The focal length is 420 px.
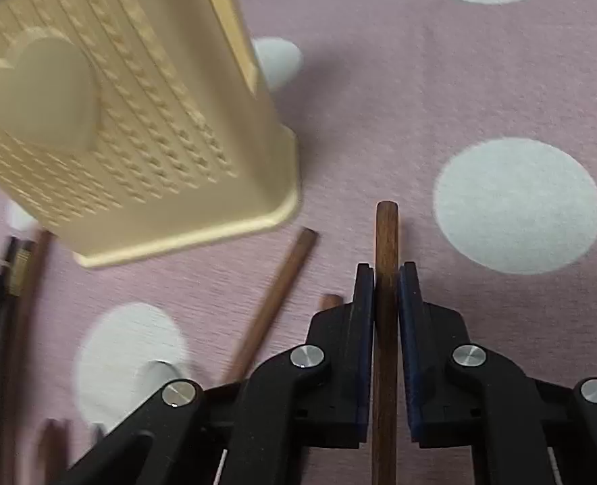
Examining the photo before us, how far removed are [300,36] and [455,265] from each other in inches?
7.98

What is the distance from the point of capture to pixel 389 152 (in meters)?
0.185

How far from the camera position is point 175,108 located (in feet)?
0.419

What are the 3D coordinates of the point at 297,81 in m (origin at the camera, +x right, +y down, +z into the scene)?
(-0.003, -0.096, 0.238)

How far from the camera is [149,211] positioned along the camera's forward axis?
0.175 meters

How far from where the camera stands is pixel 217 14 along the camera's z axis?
0.118m

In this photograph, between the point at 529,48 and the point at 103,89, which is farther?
the point at 529,48

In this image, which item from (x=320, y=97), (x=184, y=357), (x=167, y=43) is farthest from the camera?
(x=320, y=97)

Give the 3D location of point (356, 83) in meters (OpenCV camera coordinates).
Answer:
(0.031, -0.089, 0.220)

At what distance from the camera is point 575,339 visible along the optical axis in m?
0.116

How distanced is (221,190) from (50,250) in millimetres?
146

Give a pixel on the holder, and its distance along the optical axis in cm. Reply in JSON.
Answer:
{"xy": [100, 98], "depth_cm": 12.1}

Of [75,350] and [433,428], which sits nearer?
[433,428]

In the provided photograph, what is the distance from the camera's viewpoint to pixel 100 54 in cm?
10.6

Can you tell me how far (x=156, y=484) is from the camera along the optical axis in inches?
2.04

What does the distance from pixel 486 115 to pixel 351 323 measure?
14.0 centimetres

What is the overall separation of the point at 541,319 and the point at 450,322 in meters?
0.060

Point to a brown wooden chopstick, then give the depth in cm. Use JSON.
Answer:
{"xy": [388, 234], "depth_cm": 13.5}

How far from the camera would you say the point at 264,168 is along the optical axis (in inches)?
6.39
